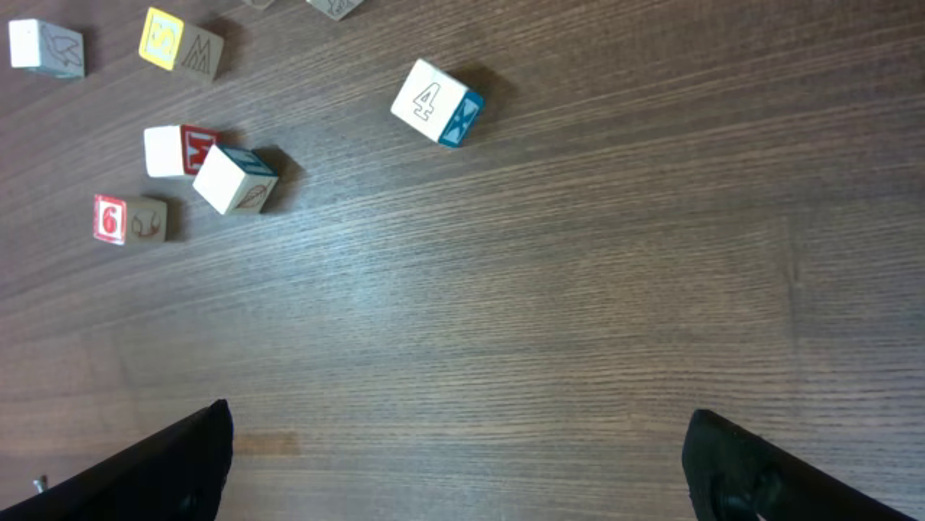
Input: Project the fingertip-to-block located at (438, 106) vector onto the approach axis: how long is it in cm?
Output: 16.5 centimetres
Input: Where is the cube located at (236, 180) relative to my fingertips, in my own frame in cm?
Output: 12.9 centimetres left, 0.1 centimetres up, 19.1 centimetres forward
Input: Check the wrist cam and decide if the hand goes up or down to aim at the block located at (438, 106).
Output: up
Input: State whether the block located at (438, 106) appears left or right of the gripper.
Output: left
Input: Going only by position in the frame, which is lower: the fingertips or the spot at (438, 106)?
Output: the fingertips
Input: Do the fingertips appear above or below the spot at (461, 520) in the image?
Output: above
